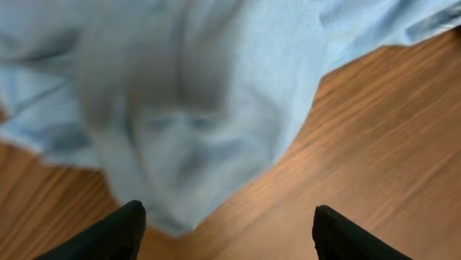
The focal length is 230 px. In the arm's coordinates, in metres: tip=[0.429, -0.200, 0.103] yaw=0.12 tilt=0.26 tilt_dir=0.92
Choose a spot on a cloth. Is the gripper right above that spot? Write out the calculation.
Cloth: at (157, 89)
Going straight down, the gripper lands at: (207, 138)
Error right in the image ≈ -0.038 m
Error up in the image ≈ 0.040 m
Image right, in the arm's axes = (cos(yaw), sin(yaw)) = (cos(0.12), sin(0.12)) = (0.993, 0.120)
Image up, in the arm's axes = (-sin(yaw), cos(yaw)) = (-0.120, 0.993)
Move = error right × image right + error up × image up = -0.038 × (0.993, 0.120) + 0.040 × (-0.120, 0.993) = (-0.043, 0.035) m
New position = tip + move = (0.429, -0.200) + (-0.043, 0.035) = (0.386, -0.165) m
Length of the move = √((-0.043)² + 0.035²) = 0.055 m
Lined up (within 0.02 m)? 0.055 ≥ 0.02, so no
